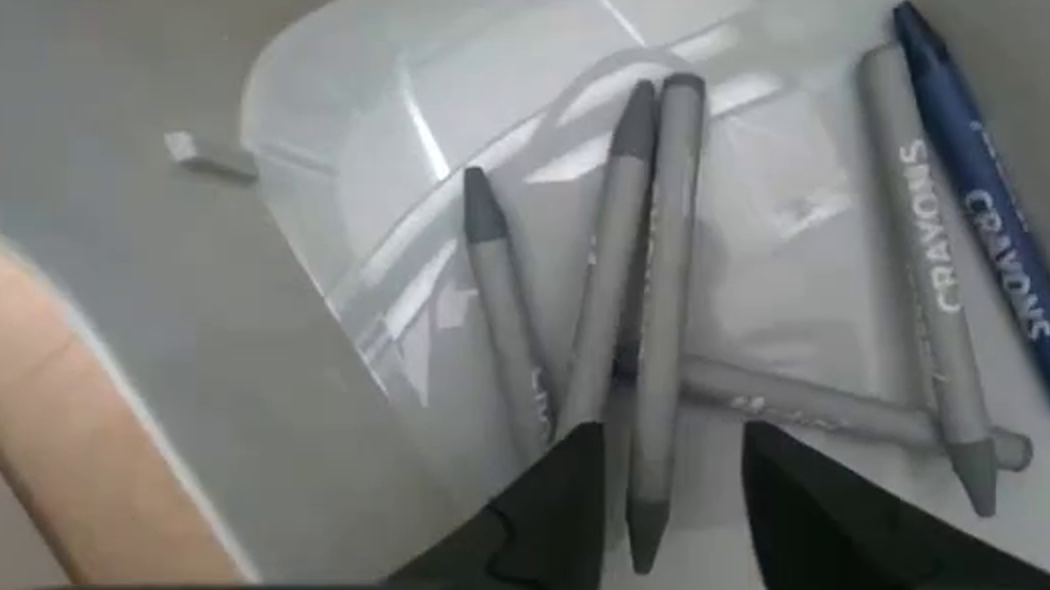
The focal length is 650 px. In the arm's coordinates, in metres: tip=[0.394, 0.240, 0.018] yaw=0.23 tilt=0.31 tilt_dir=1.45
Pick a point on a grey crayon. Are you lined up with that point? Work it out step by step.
Grey crayon: pixel (657, 319)
Spot straight below the gripper: (676, 455)
Error right in the image ≈ -0.003 m
Error up in the image ≈ 0.023 m
Image right, in the arm's axes = (cos(yaw), sin(yaw)) = (cos(0.23), sin(0.23)) = (0.974, 0.228)
Image up, in the arm's axes = (-sin(yaw), cos(yaw)) = (-0.228, 0.974)
Move = error right · image right + error up · image up = -0.003 · (0.974, 0.228) + 0.023 · (-0.228, 0.974) = (-0.008, 0.022) m
New position = tip + move = (0.394, 0.240) + (-0.008, 0.022) = (0.386, 0.262) m
Distance to move = √((-0.008)² + 0.022²) = 0.023 m
Lined up (within 0.02 m)? 0.023 ≥ 0.02, so no
